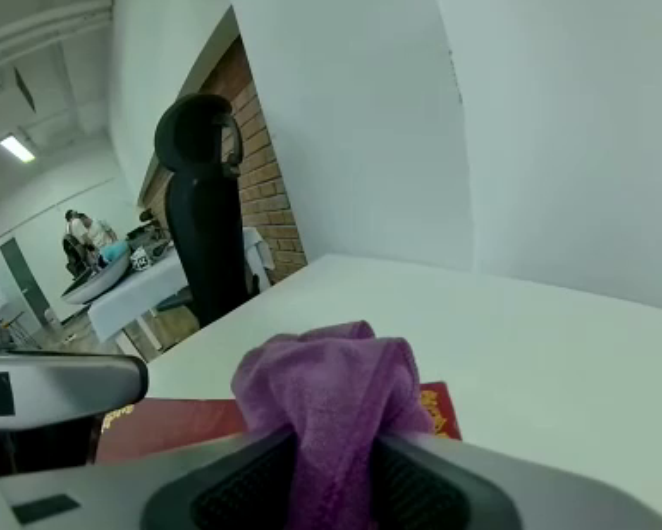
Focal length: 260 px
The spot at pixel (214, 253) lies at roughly 50 cm from the camera.
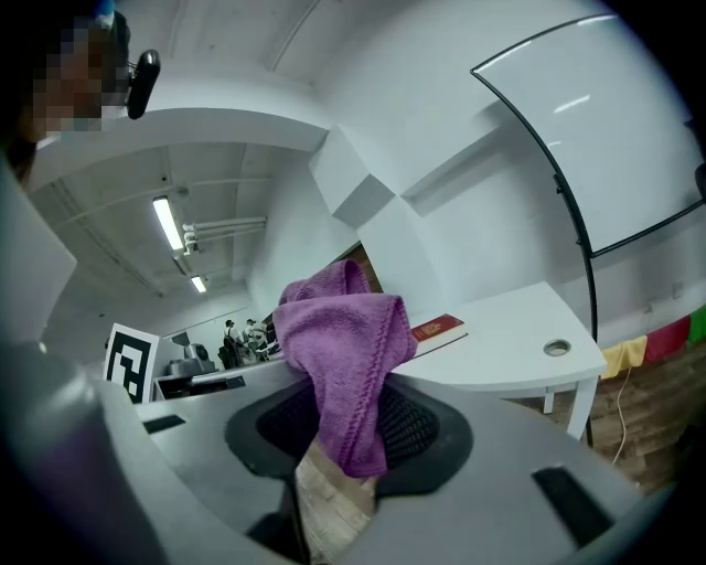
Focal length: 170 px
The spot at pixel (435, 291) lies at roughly 89 cm from the camera.
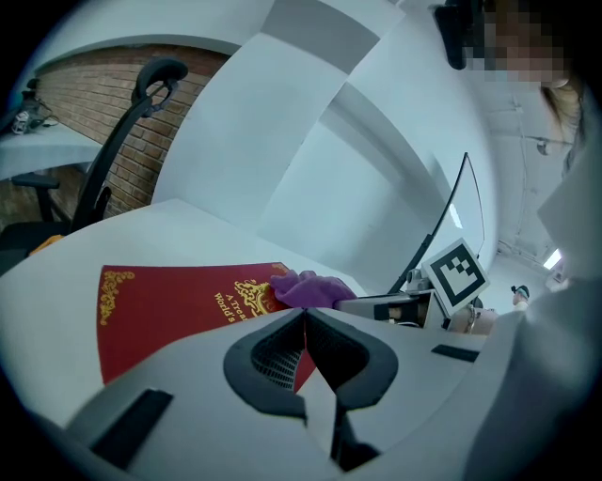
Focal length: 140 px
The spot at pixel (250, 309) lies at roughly 14 cm from the camera.
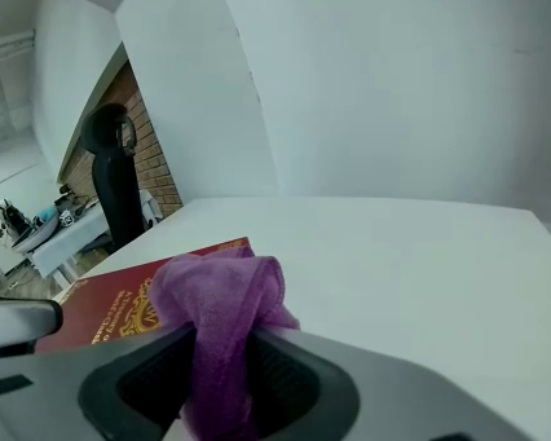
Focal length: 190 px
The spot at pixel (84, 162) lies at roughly 140 cm from the camera.
